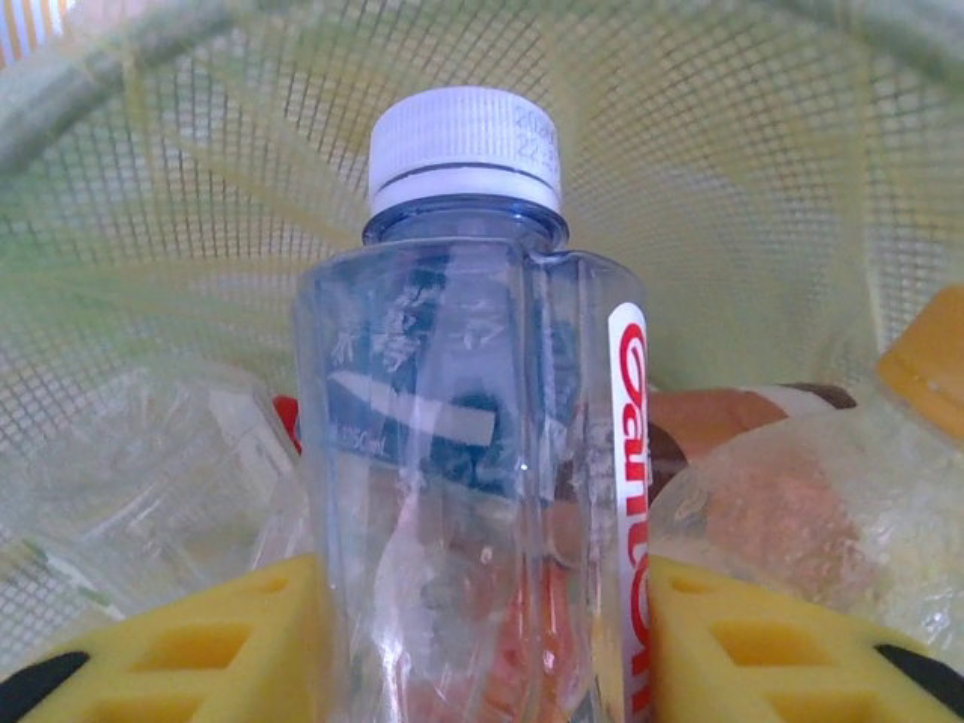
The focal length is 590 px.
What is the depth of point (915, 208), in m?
0.104
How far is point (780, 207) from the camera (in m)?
0.131
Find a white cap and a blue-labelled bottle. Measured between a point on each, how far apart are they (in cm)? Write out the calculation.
White cap: at (467, 139), depth ≈ 7.7 cm
Blue-labelled bottle: at (473, 353), depth ≈ 6.9 cm
Gap across the image ≈ 2.8 cm
Depth gap = 7.7 - 6.9 = 0.8 cm
Straight-line distance = √(gap across the image² + depth gap²) = √(2.8² + 0.8²) = 2.9 cm
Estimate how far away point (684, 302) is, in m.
0.198
